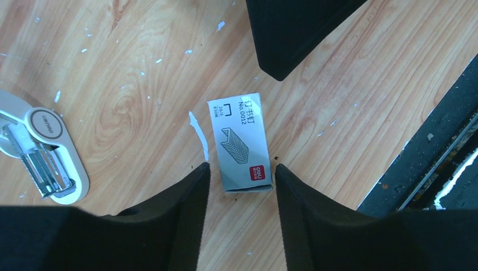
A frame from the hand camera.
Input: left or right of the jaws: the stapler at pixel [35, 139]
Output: left
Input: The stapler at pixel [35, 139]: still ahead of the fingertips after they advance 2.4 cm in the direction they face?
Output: nope
